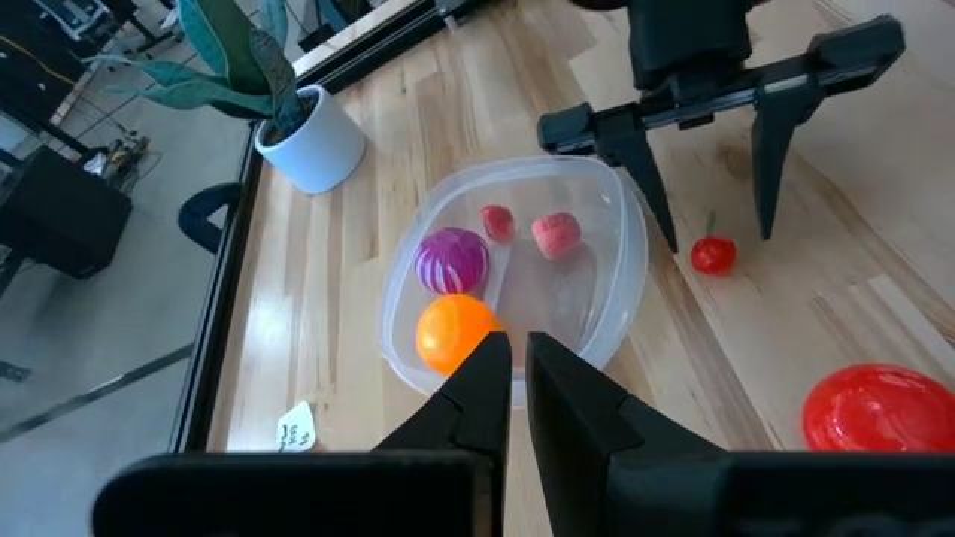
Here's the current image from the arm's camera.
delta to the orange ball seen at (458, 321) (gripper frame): Left 2.5 cm, down 7.6 cm and forward 17.6 cm
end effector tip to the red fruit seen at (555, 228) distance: 21.6 cm
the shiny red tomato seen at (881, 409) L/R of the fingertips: Right
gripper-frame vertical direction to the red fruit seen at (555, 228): Down
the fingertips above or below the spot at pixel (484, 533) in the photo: Above
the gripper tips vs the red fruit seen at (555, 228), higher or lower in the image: Lower
